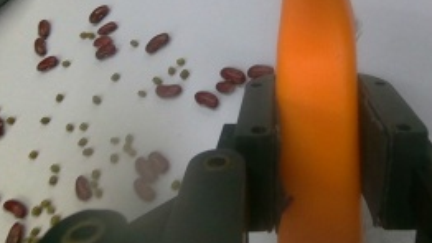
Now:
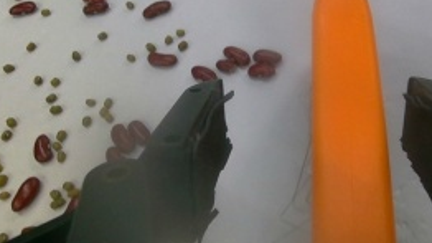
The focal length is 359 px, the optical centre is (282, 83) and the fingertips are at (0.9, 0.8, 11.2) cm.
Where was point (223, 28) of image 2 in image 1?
[218, 51]
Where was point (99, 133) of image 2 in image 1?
[126, 167]
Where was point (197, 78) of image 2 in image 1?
[200, 103]
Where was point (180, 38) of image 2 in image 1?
[181, 67]
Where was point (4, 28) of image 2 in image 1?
[35, 85]
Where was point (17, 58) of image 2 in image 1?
[50, 110]
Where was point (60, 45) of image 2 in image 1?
[82, 92]
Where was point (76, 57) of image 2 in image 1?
[96, 100]
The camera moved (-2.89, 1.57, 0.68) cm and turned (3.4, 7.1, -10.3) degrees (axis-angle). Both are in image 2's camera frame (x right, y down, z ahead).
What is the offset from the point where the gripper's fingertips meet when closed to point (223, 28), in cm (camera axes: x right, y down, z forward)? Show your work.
Same point in image 1: (218, 51)
Lens distortion: small
Without the rotation = (218, 51) rotated by (-3.4, -7.1, 10.3) degrees = (177, 56)
Disparity in x = 177 − 223 = -46 px
Pixels from centre = 177 − 282 = -105 px
Depth = (focal length × move right − pixels from centre × move ahead) / disparity = (359 × (-2.89) − (-105) × 0.68) / (-46) = (-1037.51 − (-71.4)) / (-46) = -966.11 / (-46) = 21.0 cm
Right of the camera = (x − centre x) × depth / focal length = (223 − 282) × 21.0 / 359 = -3.5 cm
Down from the camera = (y − centre y) × depth / focal length = (28 − 83) × 21.0 / 359 = -3.2 cm
From the fingertips = (right, down, depth) − fingertips = (-3.5, -3.2, 21.0) − (0.9, 0.8, 11.2) = (-4.4, -4.0, 9.8) cm
Between the fingers? no
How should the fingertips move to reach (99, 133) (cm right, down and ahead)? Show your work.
Same point in image 1: (126, 167)
Lens distortion: small
Without the rotation = (126, 167) rotated by (-3.4, -7.1, 10.3) degrees = (51, 160)
Disparity in x = 51 − 99 = -48 px
Pixels from centre = 51 − 282 = -231 px
Depth = (focal length × move right − pixels from centre × move ahead) / disparity = (359 × (-2.89) − (-231) × 0.68) / (-48) = (-1037.51 − (-157.08)) / (-48) = -880.43 / (-48) = 18.3 cm
Right of the camera = (x − centre x) × depth / focal length = (99 − 282) × 18.3 / 359 = -9.3 cm
Down from the camera = (y − centre y) × depth / focal length = (133 − 83) × 18.3 / 359 = 2.5 cm
From the fingertips = (right, down, depth) − fingertips = (-9.3, 2.5, 18.3) − (0.9, 0.8, 11.2) = (-10.2, 1.7, 7.1) cm
Between the fingers? no
